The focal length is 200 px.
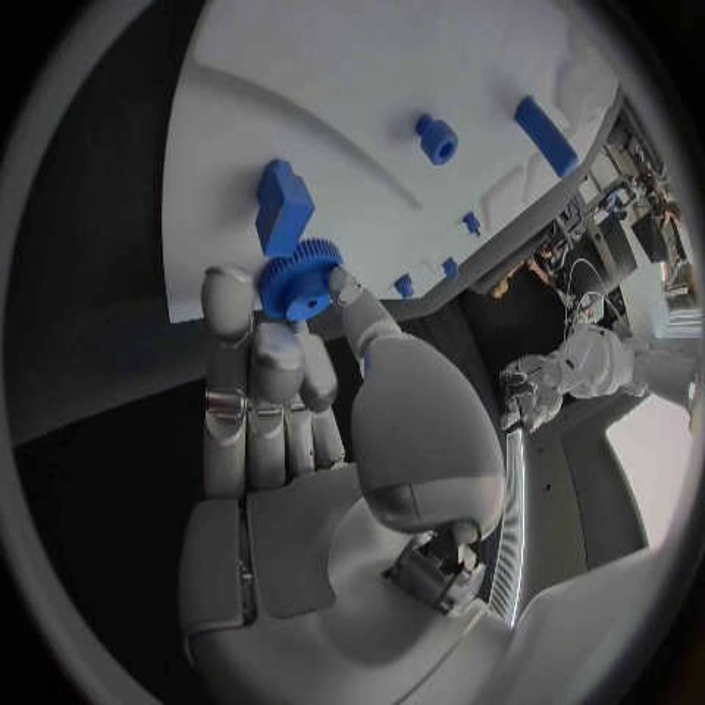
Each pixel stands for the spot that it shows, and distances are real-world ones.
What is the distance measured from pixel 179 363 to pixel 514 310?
119.33 inches

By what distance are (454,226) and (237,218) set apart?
0.200 meters

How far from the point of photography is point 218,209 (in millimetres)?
64

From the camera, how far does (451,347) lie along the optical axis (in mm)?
1564

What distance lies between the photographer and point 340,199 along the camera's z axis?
3.63 inches

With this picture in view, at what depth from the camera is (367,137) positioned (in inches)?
2.20

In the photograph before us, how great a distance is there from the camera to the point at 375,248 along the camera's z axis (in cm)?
15.0

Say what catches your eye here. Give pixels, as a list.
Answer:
- board (441, 75)

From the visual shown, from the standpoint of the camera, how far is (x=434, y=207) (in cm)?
12.8

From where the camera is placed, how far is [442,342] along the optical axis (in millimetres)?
1462

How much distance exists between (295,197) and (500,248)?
1.782 feet

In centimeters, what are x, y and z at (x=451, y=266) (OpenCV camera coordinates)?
(15.0, -9.8, 24.9)

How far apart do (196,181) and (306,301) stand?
3.31 inches

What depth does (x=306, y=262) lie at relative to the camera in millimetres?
108

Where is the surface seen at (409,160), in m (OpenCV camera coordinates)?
(0.029, -0.070, 0.072)

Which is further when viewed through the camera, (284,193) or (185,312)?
(185,312)

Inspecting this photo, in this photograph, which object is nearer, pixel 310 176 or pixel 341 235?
pixel 310 176

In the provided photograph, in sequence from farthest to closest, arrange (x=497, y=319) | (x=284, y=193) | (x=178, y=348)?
(x=497, y=319) > (x=178, y=348) > (x=284, y=193)
